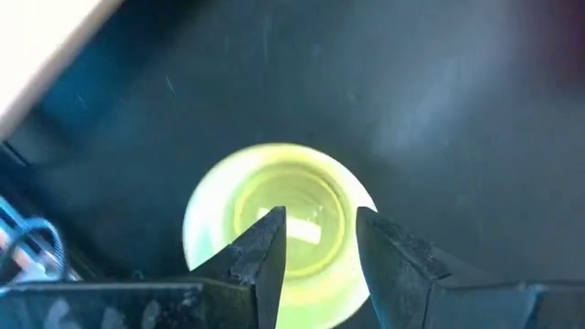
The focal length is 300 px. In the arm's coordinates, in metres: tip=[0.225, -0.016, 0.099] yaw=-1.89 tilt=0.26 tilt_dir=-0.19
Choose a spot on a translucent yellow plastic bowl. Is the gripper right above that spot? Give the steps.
Translucent yellow plastic bowl: at (272, 175)
Going straight down, the gripper lands at: (314, 180)
Gap right in the image: about -0.030 m
Gap up in the image: about 0.005 m
Image right, in the arm's axes = (cos(yaw), sin(yaw)) = (cos(-1.89), sin(-1.89)) = (-0.314, -0.949)
Image up, in the arm's axes = (-sin(yaw), cos(yaw)) = (0.949, -0.314)
Move = gap right * image right + gap up * image up = -0.030 * (-0.314, -0.949) + 0.005 * (0.949, -0.314) = (0.014, 0.027) m
Target = tip + move = (0.225, -0.016) + (0.014, 0.027) = (0.239, 0.011) m
Distance to move = sqrt(0.014^2 + 0.027^2) = 0.030 m
Lined up (within 0.02 m)? 0.030 >= 0.02, so no
